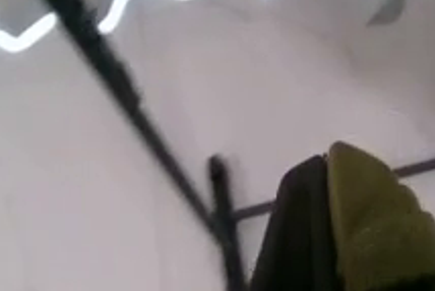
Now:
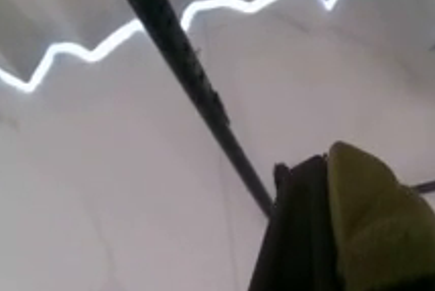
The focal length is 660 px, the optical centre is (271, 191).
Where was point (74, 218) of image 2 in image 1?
out of view
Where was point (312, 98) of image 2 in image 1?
[250, 88]
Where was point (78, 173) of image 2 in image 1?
out of view
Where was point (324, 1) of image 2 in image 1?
out of view
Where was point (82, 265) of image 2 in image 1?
out of view
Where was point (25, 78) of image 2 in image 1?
out of view
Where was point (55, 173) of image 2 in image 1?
out of view
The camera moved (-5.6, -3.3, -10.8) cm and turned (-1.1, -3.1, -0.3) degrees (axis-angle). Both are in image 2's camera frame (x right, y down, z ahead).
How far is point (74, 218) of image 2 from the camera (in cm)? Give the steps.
In image 1: out of view, so can't triangulate
Estimated depth ~ 146.3 cm
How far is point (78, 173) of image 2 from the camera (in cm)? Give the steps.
In image 1: out of view, so can't triangulate
Estimated depth ~ 151.7 cm
